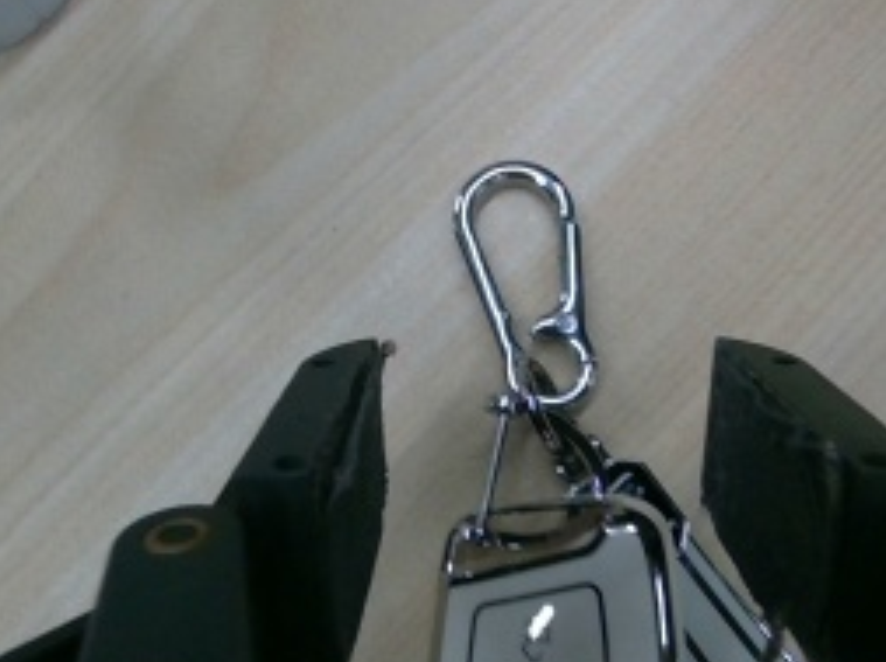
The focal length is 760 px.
Query: Determine the length of the chrome carabiner at (x=530, y=176). A rough figure will do. Tell me briefly.
Result: I'd put the chrome carabiner at (x=530, y=176) at 45 mm.
Query: Not the length, the width: how wide is the chrome carabiner at (x=530, y=176)? A rough figure will do. Tell me briefly.
Result: Best guess: 17 mm.
